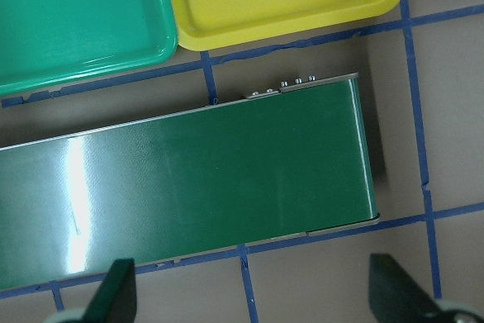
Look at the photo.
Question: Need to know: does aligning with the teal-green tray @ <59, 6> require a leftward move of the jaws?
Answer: Yep.

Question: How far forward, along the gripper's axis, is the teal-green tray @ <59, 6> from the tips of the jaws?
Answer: 30 cm.

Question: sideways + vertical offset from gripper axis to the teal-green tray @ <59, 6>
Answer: 20 cm to the left, then 16 cm up.

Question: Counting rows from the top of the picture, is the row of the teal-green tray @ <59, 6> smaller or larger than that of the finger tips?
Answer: Smaller.

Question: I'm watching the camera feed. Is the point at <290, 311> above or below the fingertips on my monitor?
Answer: Below.

